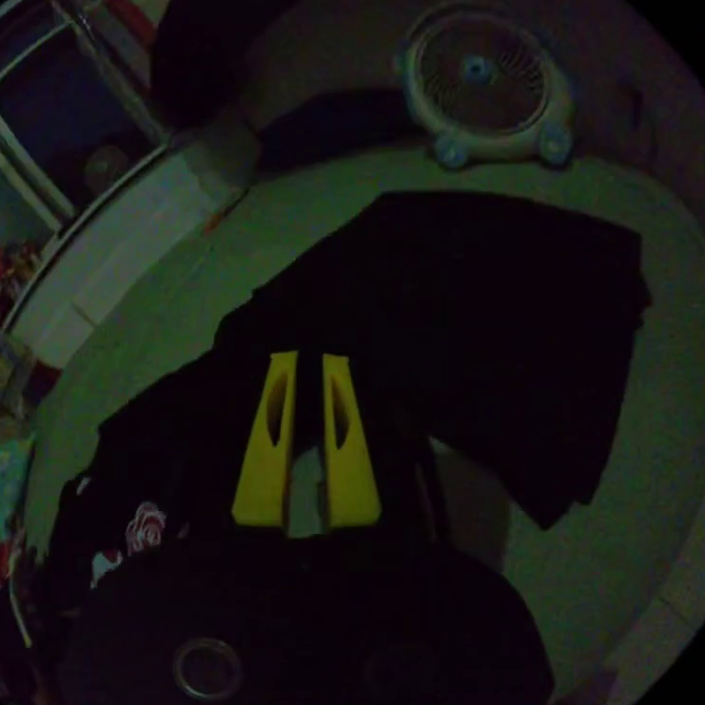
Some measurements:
Q1. What's the spatial distance between the spot at pixel (415, 292) and the spot at pixel (525, 297)? Give it in centimetres. Digits only.
A1. 13.2

Q2. How far is the spot at pixel (171, 236) from where the picture was taken? Give it in centimetres. Digits only.
A2. 133.2

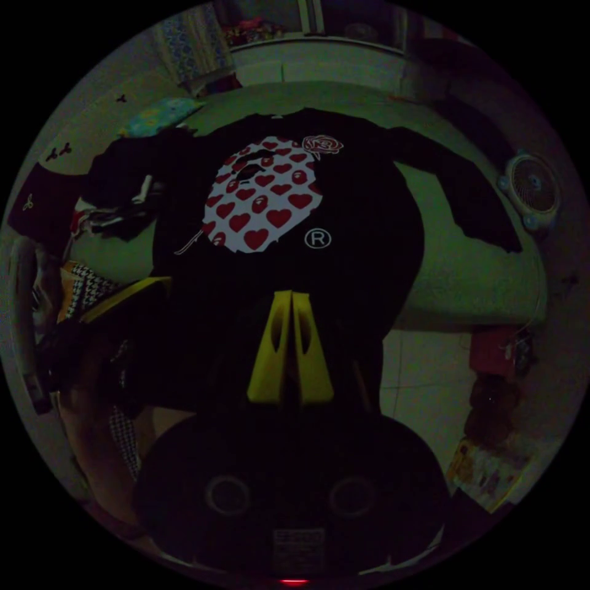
Q3. What's the spatial distance between the spot at pixel (308, 203) and the spot at pixel (184, 215)? Give it in centimetres. Digits only.
A3. 32.7

Q4. How far is the spot at pixel (292, 230) from where the picture was taken? Give it in centimetres. Digits only.
A4. 32.2

